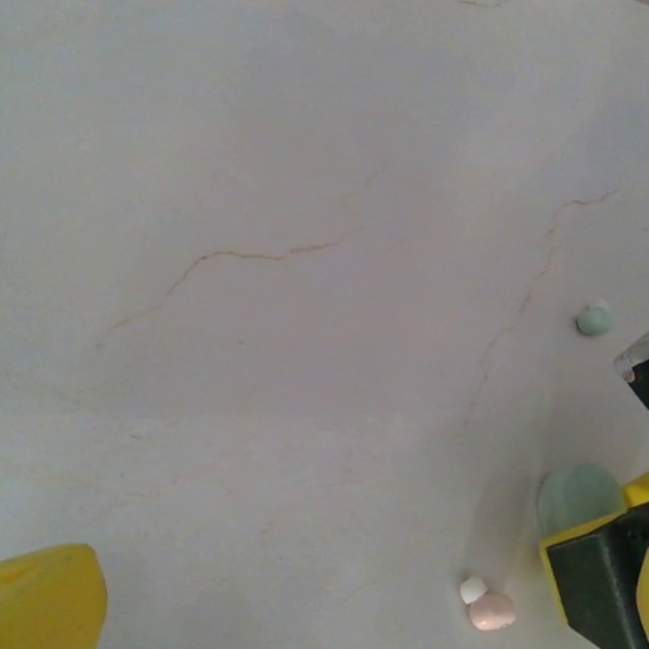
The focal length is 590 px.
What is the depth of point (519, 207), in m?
0.371
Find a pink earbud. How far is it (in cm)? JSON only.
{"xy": [489, 608], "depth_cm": 26.2}
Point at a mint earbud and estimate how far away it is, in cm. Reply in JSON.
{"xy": [596, 318], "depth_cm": 35.1}
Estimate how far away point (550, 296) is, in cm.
35.5
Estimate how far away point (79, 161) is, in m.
0.270
